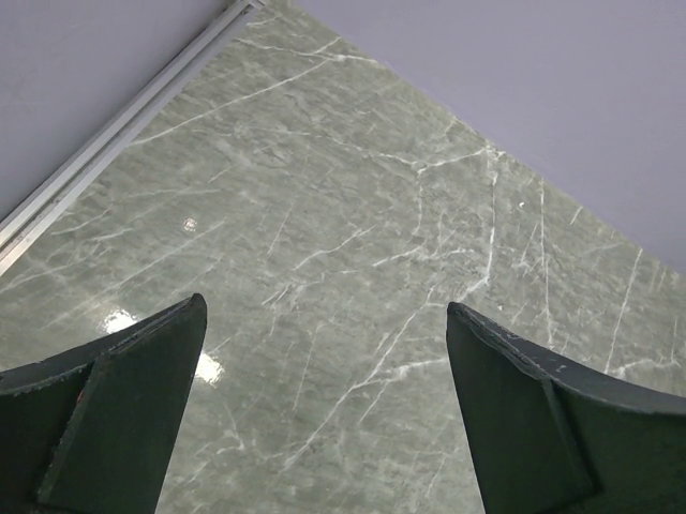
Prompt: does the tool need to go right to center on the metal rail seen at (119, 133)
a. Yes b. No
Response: b.

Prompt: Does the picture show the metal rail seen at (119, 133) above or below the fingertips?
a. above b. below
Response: a.

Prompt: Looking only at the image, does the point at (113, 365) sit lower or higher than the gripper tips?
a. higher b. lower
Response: b.

